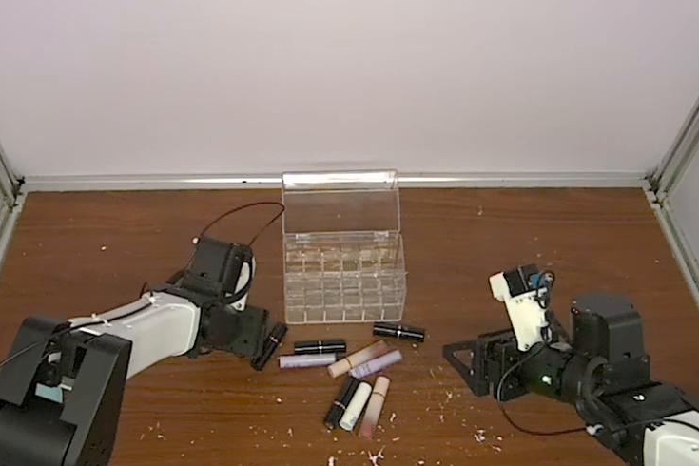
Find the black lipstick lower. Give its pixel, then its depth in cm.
(348, 384), 97.0 cm
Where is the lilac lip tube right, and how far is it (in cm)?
(387, 359), 99.3 cm
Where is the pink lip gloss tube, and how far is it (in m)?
(377, 403), 0.945 m
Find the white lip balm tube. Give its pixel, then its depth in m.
(359, 397), 0.954 m
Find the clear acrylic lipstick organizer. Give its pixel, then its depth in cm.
(343, 247), 108.0 cm
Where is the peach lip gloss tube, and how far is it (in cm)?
(339, 367), 98.2 cm
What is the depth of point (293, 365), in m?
0.99
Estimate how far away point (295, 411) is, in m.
0.95
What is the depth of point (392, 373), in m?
0.99
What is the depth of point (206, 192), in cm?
123.7
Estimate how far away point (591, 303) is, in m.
0.68
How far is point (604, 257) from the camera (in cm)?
113.9
